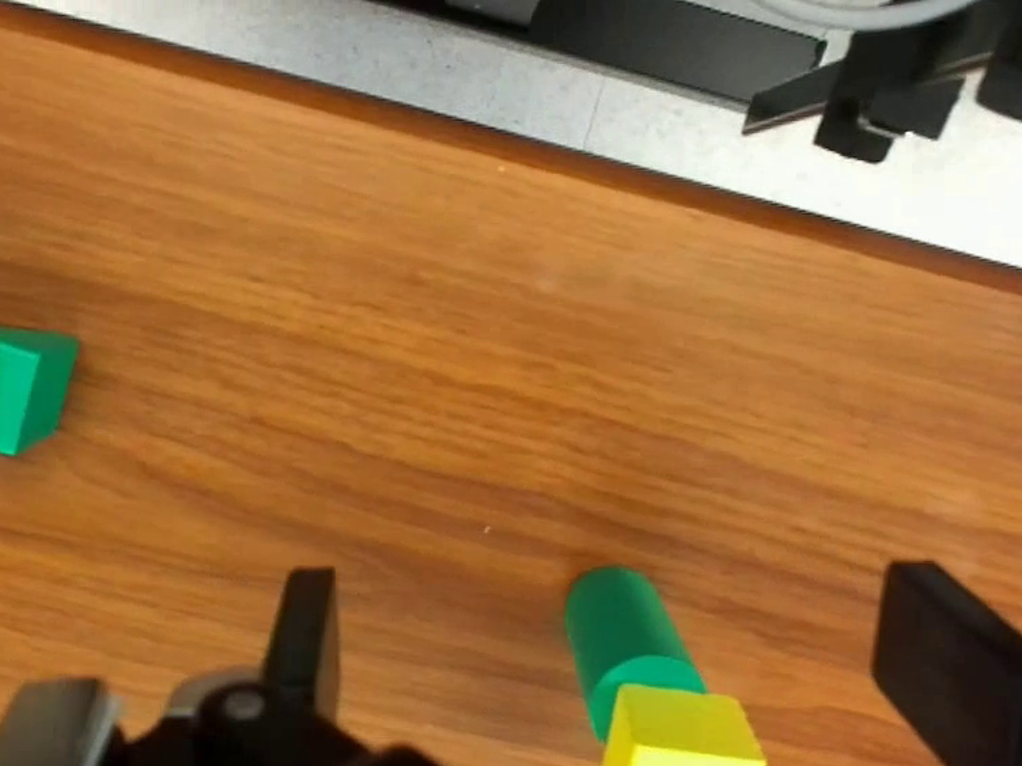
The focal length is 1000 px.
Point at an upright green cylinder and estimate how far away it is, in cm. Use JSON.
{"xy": [621, 626], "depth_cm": 26.6}
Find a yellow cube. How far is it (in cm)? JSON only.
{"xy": [689, 762], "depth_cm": 22.1}
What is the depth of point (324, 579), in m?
0.145
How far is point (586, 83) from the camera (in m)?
0.885
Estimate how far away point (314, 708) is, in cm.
12.4
